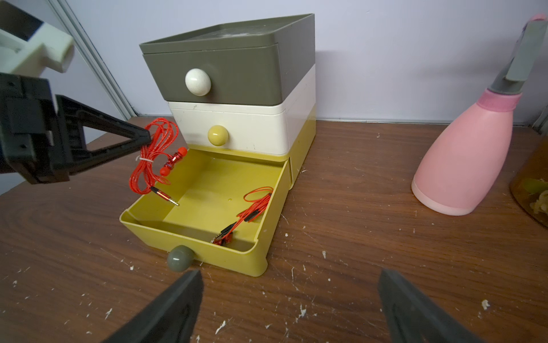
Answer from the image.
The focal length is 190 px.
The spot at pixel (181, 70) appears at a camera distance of 25cm.
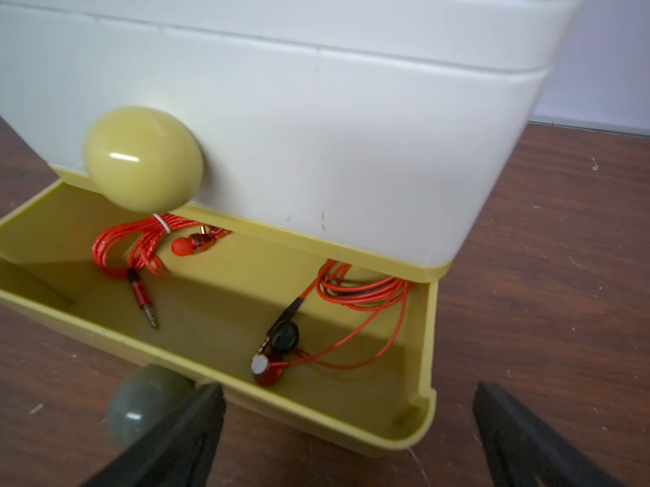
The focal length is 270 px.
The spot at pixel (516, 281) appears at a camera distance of 18cm.
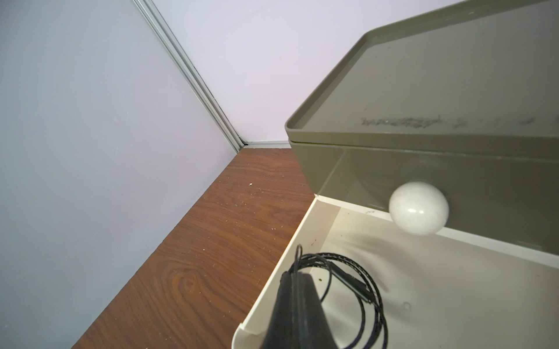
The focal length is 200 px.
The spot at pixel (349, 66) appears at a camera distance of 20cm.
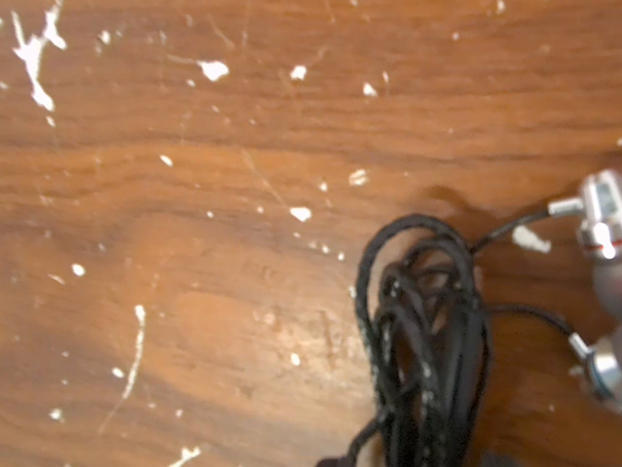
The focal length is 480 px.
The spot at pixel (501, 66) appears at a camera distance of 9cm.
